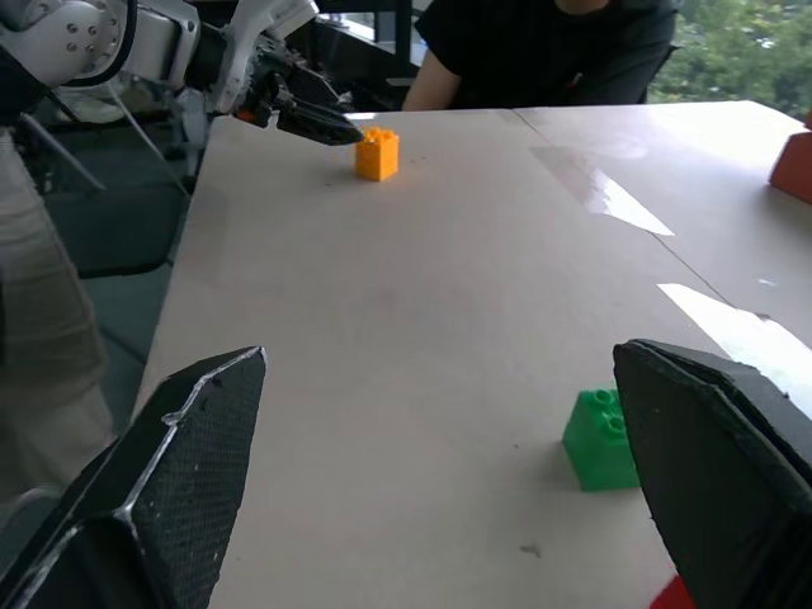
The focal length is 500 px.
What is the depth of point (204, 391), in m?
0.07
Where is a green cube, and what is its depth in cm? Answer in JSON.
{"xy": [600, 439], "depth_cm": 20.8}
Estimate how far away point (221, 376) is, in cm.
8.0
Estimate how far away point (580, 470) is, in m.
0.23
